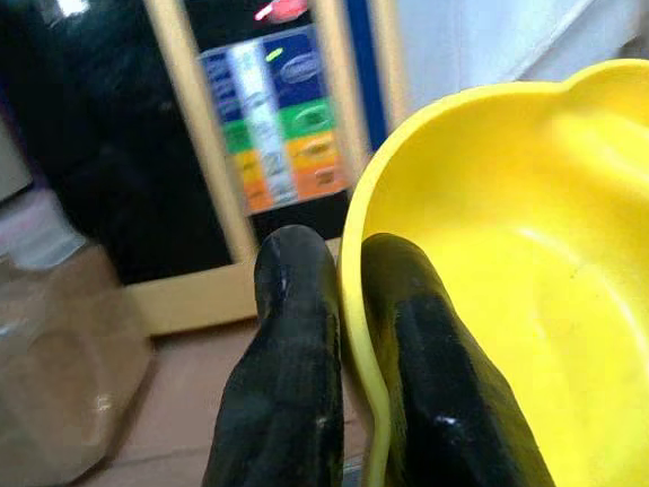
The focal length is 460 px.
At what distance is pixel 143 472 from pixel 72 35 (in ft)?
0.811

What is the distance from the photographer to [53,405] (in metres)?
0.228

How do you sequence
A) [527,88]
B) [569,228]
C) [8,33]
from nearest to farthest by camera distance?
[527,88], [569,228], [8,33]

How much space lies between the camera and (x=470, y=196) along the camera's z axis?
13.6 cm

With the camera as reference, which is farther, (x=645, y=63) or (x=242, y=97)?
(x=242, y=97)

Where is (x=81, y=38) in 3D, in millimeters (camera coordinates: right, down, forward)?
(-136, -114, 250)

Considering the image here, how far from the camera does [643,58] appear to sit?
0.416m

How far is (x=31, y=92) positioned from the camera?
0.853 ft

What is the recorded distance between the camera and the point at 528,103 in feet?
0.397

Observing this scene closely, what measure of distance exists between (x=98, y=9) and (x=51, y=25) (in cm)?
2.8

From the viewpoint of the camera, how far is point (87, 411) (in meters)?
0.244

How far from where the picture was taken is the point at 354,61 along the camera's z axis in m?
0.270

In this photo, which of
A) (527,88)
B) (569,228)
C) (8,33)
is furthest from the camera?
(8,33)

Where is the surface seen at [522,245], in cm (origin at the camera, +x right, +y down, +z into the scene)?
(6.2, 0.1, 14.4)

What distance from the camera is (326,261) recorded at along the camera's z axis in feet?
0.271

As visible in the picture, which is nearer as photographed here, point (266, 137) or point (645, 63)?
point (645, 63)

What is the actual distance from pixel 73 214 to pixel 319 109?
171mm

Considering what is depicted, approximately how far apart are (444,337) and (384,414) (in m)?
0.014

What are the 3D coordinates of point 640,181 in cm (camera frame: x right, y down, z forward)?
(9.2, -1.8, 13.3)

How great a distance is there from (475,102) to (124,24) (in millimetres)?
219

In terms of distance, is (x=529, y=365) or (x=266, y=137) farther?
(x=266, y=137)

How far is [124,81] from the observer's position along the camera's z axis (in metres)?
0.260

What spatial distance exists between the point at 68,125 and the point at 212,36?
0.102m
